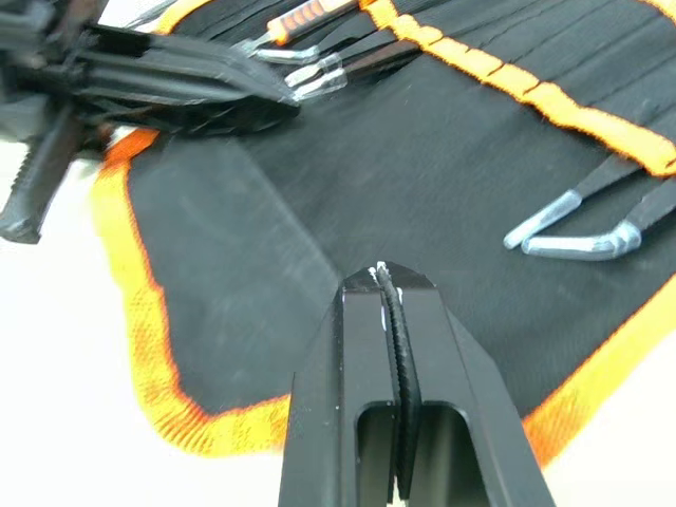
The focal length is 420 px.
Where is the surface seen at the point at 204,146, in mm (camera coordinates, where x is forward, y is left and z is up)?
(157, 51, 40)

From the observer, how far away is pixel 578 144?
12.6 cm

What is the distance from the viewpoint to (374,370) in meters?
0.06

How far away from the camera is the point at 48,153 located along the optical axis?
136 mm

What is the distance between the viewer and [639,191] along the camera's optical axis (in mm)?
112

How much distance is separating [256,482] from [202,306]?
5.1 centimetres

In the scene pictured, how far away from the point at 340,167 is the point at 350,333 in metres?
0.09

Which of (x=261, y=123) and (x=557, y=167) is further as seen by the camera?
(x=261, y=123)

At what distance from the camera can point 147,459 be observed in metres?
0.10

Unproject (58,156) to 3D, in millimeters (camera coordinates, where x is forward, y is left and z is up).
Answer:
(140, 95, 32)

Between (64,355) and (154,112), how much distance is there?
0.285ft

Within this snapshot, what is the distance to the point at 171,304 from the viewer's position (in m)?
0.12

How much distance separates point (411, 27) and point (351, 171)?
0.08 m

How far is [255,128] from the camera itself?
15.9 cm

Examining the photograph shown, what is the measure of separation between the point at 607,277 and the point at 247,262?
98 mm

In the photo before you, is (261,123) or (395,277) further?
(261,123)

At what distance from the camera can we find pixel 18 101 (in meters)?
0.13

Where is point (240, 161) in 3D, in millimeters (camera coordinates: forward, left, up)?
(152, 36, 33)

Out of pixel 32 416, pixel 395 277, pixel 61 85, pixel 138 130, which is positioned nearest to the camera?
pixel 395 277

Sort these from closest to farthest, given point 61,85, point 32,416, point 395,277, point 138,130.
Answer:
point 395,277 < point 32,416 < point 61,85 < point 138,130

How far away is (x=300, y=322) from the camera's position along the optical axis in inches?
4.47

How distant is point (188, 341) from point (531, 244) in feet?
0.32

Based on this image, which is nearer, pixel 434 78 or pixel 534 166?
pixel 534 166
